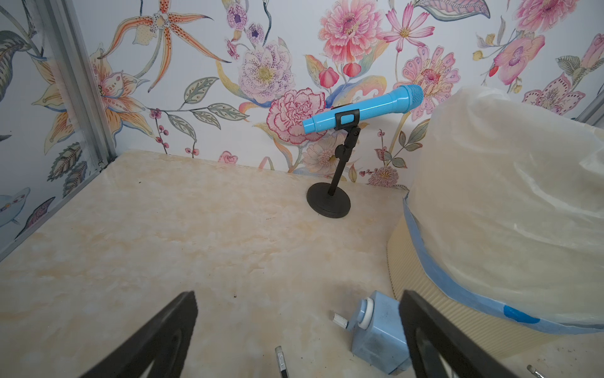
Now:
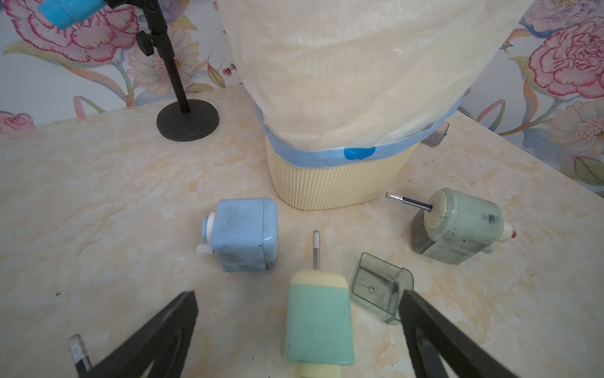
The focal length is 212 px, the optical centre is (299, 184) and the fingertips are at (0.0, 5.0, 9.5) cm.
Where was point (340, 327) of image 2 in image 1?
out of view
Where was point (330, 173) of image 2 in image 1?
[474, 315]
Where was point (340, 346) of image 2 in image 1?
out of view
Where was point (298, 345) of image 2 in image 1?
out of view
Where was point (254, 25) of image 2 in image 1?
[472, 200]
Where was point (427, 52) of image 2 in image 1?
out of view
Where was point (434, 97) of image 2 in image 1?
out of view
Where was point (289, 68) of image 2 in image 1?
[491, 235]
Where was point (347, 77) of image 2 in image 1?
[543, 262]
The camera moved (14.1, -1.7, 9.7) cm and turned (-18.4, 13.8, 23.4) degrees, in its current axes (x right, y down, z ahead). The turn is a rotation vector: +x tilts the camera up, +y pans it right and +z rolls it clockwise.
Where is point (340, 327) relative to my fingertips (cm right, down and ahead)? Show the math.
In image 1: out of view, so can't triangulate
Depth ~ 16.5 cm
Right of the camera ~ 3.2 cm
Down from the camera ~ 10.5 cm
Offset = (right, down, depth) - fingertips = (3.2, 10.5, 16.5) - (0.0, 5.0, 9.5) = (3.2, 5.5, 7.0) cm
Between the fingers? no
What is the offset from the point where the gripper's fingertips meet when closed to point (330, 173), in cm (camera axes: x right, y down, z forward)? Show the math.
In image 1: (474, 315)
Lens distortion: small
Without the rotation = (474, 315) rotated by (18.4, -13.8, -23.4) degrees = (409, 172)
Shift in x = 409 - 330 = 79 px
Pixels from centre = 409 - 299 = 110 px
Depth = (focal length * move right - pixels from centre * move ahead) / shift = (212 * 14.1 - 110 * 9.7) / 79 = (2989.2 - 1067) / 79 = 1922.2 / 79 = 24.3 cm
Right of the camera = (x - centre x) * depth / focal length = (330 - 299) * 24.3 / 212 = 3.6 cm
Down from the camera = (y - centre y) * depth / focal length = (173 - 184) * 24.3 / 212 = -1.3 cm
Offset = (right, down, depth) - fingertips = (3.6, -1.3, 24.3) - (0.0, 5.0, 9.5) = (3.6, -6.3, 14.8) cm
Between the fingers? no
